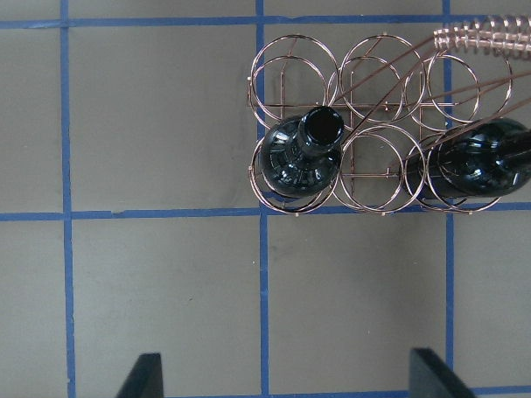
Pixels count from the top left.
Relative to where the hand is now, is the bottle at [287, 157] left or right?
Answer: Pretty sure it's right.
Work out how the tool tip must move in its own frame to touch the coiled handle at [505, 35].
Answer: Shift 10.5 centimeters right, 13.7 centimeters up and 3.9 centimeters forward.
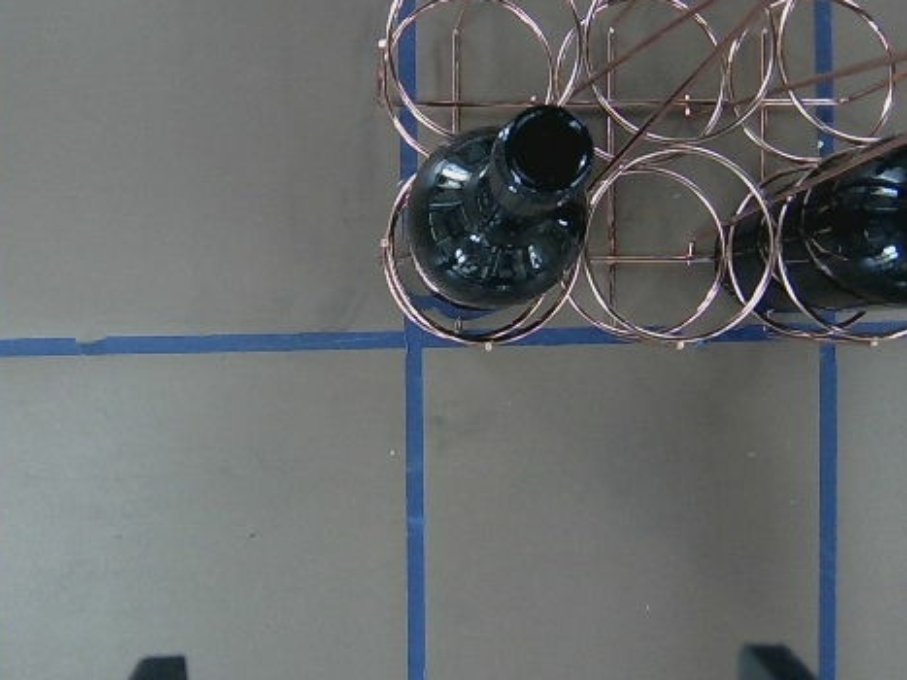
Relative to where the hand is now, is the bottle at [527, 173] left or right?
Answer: Pretty sure it's right.
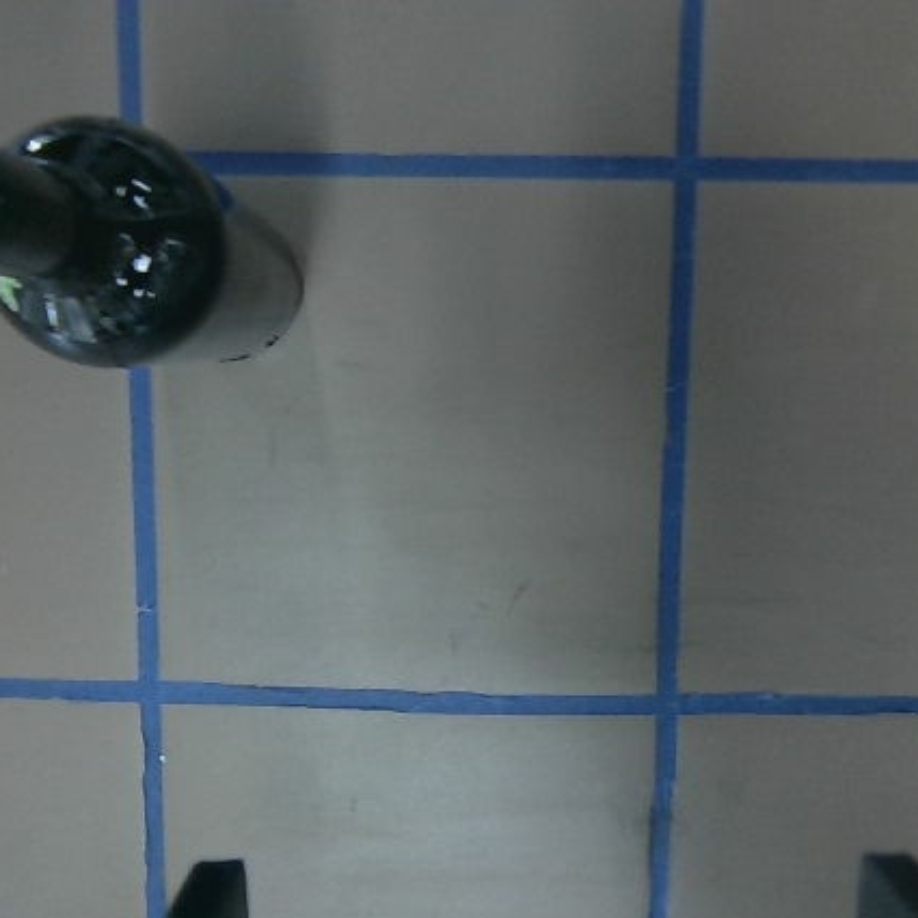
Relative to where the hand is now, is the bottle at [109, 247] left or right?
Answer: Pretty sure it's left.
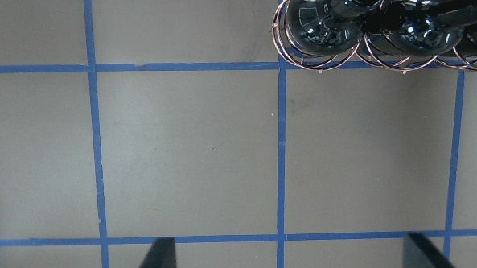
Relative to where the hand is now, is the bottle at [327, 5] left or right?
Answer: Pretty sure it's right.
